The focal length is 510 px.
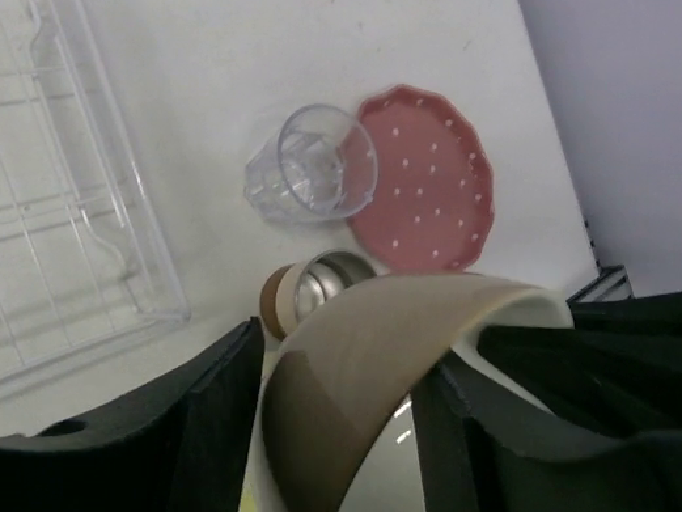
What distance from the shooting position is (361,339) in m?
0.13

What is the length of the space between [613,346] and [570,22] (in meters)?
0.65

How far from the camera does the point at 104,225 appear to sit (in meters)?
0.37

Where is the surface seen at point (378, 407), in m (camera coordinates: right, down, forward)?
(0.008, 0.032, 0.108)

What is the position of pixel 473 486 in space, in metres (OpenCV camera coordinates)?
(0.017, 0.030, 0.065)

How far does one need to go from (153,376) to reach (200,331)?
47 mm

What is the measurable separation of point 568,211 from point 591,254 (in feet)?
0.24

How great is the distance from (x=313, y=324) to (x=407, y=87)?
1.368ft

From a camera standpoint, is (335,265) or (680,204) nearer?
(335,265)

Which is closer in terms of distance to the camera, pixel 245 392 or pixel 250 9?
pixel 245 392

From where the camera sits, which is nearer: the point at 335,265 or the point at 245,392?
the point at 245,392

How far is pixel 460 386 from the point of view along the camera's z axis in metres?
0.09

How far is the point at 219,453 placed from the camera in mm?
103

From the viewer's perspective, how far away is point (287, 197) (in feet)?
1.47

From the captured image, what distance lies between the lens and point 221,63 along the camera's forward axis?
434 millimetres

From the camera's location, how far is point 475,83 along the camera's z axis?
597mm

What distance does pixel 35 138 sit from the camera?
0.36 m
